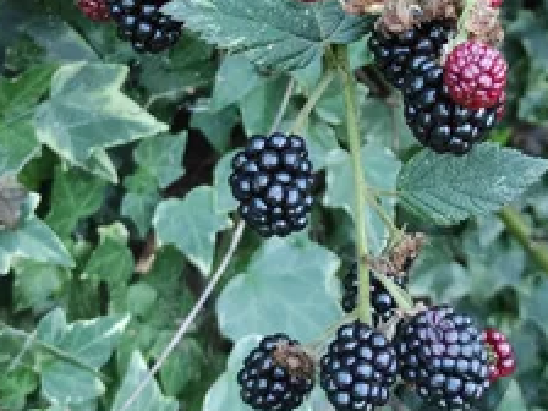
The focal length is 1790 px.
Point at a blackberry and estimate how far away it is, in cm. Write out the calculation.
Position in the image: (272, 184)
Opposite edges: (270, 135), (277, 236)
Apparent size = sqrt((277 - 270)**2 + (236 - 135)**2) = 101 px
Actual size ~ 2.0 cm
Distance = focal length * actual size / apparent size = 1790 * 2.0 / 101 = 35.4 cm
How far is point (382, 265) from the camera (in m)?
0.363
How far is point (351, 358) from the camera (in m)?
0.347
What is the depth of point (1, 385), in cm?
49.9
